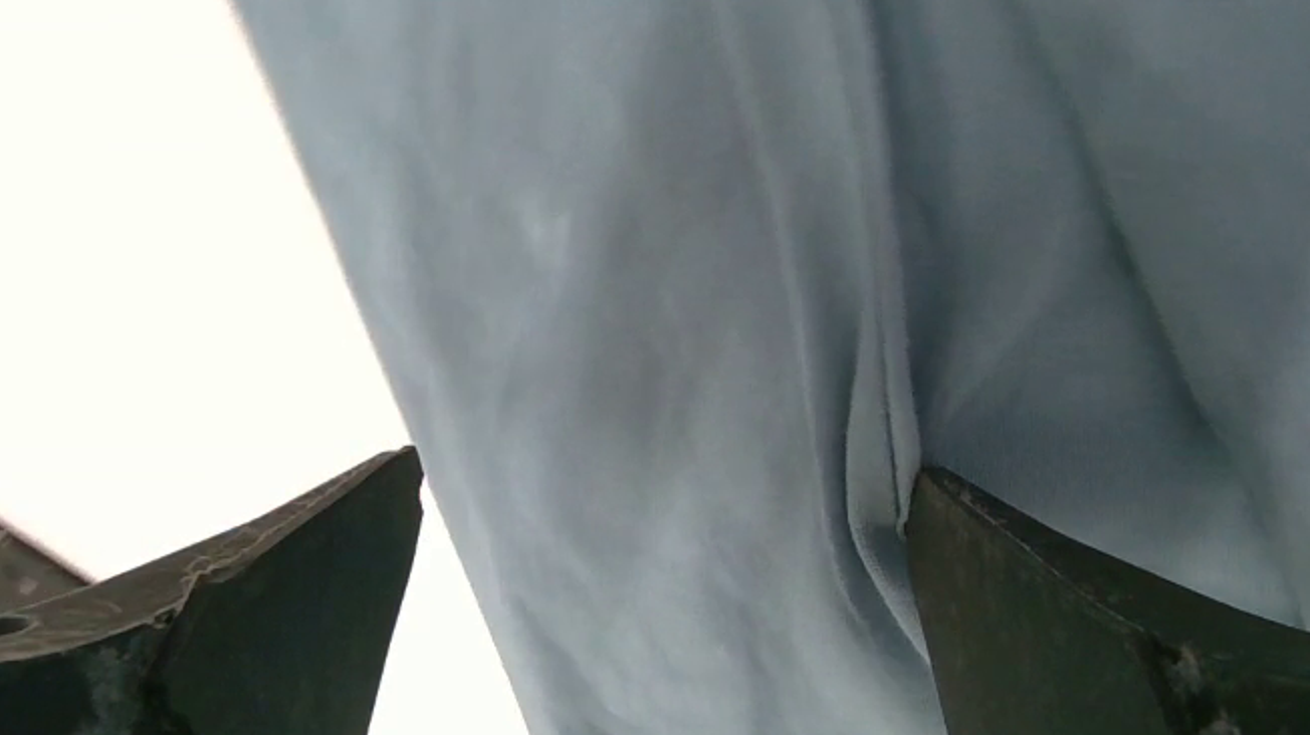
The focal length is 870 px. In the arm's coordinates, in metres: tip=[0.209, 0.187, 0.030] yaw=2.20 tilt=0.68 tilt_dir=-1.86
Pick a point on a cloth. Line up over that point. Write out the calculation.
Cloth: pixel (724, 195)
Spot straight below the gripper: (691, 446)
Gap right in the image ≈ 0.006 m
Gap up in the image ≈ 0.047 m
Image right, in the arm's axes = (cos(yaw), sin(yaw)) = (cos(2.20), sin(2.20)) = (-0.589, 0.808)
Image up, in the arm's axes = (-sin(yaw), cos(yaw)) = (-0.808, -0.589)
Move = gap right × image right + gap up × image up = 0.006 × (-0.589, 0.808) + 0.047 × (-0.808, -0.589) = (-0.042, -0.023) m
Goal = tip + move = (0.209, 0.187) + (-0.042, -0.023) = (0.167, 0.164) m
Length of the move = √((-0.042)² + (-0.023)²) = 0.048 m
Lined up to begin with (within 0.02 m)? 0.048 ≥ 0.02, so no
